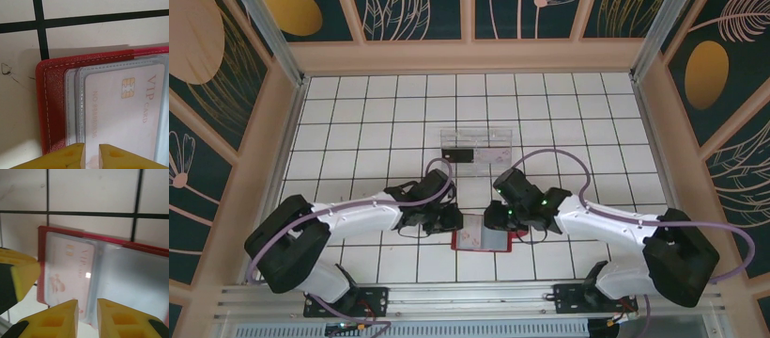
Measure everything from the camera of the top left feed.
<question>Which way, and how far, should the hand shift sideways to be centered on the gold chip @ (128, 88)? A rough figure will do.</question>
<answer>21 millimeters to the right</answer>
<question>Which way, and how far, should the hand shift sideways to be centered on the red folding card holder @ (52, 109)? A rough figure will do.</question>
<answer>19 millimeters to the left</answer>
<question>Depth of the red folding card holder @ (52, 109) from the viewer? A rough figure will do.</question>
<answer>97 millimeters</answer>
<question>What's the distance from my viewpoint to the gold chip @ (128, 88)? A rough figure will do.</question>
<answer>113 millimeters</answer>
